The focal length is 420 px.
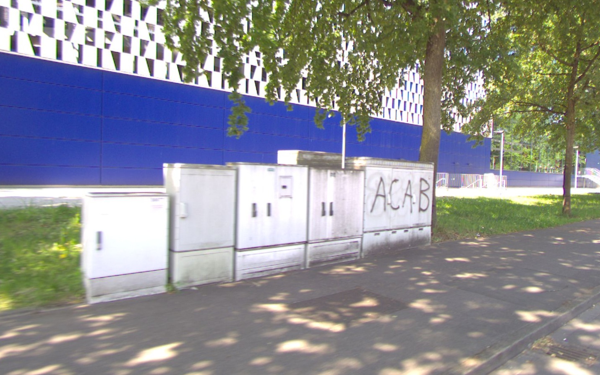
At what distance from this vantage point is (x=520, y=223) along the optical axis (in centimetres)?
1221

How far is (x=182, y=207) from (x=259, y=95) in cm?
1847

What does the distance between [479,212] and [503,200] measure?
625 centimetres

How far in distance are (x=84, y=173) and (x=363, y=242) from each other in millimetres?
14713

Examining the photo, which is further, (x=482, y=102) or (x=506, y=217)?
(x=482, y=102)

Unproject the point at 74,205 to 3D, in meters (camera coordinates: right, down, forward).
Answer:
(-5.41, 0.41, 10.37)

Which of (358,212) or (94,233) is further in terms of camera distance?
(358,212)

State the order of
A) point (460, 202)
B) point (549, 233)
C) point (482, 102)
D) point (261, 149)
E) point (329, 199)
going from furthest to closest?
point (261, 149)
point (460, 202)
point (482, 102)
point (549, 233)
point (329, 199)

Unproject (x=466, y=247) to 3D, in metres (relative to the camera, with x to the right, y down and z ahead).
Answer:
(3.26, 1.13, 7.98)

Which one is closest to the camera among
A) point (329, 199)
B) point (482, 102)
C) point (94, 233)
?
point (94, 233)

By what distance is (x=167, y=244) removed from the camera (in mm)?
4779

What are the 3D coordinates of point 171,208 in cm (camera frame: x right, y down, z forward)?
(-149, 23, 497)

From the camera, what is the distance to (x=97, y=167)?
17977 millimetres

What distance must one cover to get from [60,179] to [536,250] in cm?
1696

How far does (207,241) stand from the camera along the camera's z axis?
16.7 ft

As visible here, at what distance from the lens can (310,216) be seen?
6.12 m

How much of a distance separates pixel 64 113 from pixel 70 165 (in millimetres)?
1997

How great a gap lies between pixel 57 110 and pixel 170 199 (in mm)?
14756

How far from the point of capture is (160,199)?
469cm

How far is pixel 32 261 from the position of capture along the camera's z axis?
511 centimetres

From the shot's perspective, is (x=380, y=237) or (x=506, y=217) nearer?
(x=380, y=237)

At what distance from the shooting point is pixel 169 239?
4.80 m

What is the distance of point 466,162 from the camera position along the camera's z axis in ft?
122
